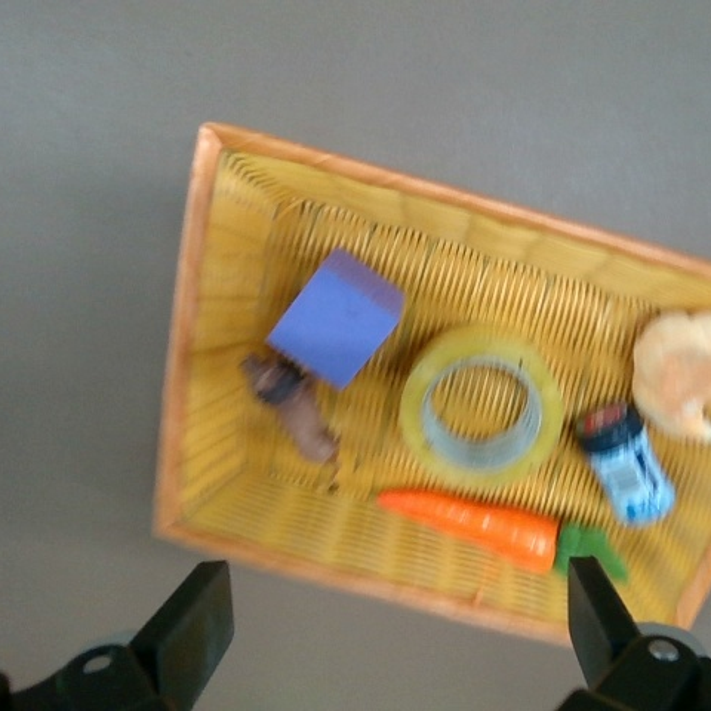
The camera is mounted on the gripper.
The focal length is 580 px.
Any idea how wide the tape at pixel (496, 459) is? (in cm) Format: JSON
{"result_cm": 11.0}
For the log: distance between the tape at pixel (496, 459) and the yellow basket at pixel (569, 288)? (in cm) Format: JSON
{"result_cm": 13.3}
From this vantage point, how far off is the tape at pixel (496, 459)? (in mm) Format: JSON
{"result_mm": 409}
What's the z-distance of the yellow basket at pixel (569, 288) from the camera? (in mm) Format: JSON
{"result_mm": 407}
